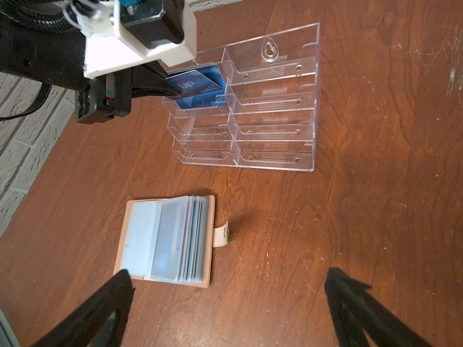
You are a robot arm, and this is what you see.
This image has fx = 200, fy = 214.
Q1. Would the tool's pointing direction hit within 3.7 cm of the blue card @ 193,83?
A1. no

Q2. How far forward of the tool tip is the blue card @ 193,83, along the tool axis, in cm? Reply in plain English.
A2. It's 20.1 cm.

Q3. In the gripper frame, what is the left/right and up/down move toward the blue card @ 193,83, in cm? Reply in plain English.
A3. The gripper should go 4.7 cm to the left and 6.7 cm up.

